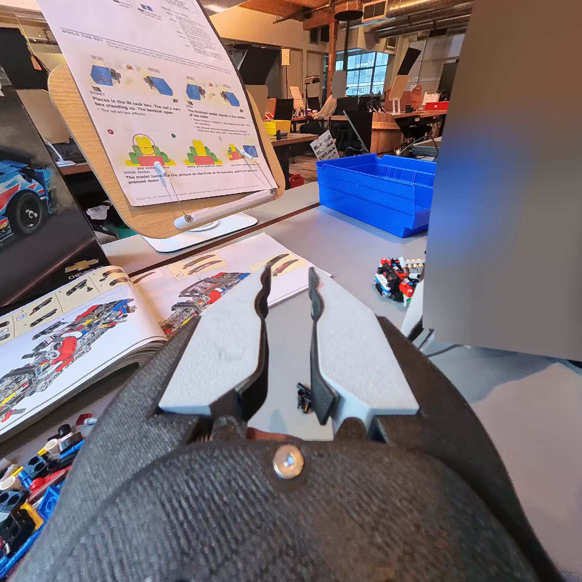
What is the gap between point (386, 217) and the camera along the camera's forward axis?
48.9 cm

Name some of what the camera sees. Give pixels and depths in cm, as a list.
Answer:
- wooden stand (151, 217): 36.1 cm
- tiny black pin (303, 397): 21.5 cm
- blue bin (374, 195): 49.0 cm
- printed sheet (157, 104): 37.8 cm

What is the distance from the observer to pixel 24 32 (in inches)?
157.39

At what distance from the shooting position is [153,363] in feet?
0.25

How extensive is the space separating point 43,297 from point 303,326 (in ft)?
1.09

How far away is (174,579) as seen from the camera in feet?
0.12

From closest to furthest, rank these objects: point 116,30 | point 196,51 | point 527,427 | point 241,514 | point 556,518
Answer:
point 241,514 → point 556,518 → point 527,427 → point 116,30 → point 196,51

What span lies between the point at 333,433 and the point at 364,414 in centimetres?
15.4

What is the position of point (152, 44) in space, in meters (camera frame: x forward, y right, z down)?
(0.390, -0.222, -0.394)

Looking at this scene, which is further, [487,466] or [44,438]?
[44,438]

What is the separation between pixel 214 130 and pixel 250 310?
46.9cm

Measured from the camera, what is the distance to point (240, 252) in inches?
17.46

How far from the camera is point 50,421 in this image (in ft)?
0.69

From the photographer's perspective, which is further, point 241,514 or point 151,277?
point 151,277

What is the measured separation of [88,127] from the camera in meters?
0.32

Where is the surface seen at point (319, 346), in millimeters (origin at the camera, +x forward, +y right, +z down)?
(82, 9, 18)

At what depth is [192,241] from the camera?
0.48 meters

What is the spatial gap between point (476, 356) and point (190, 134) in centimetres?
51.3
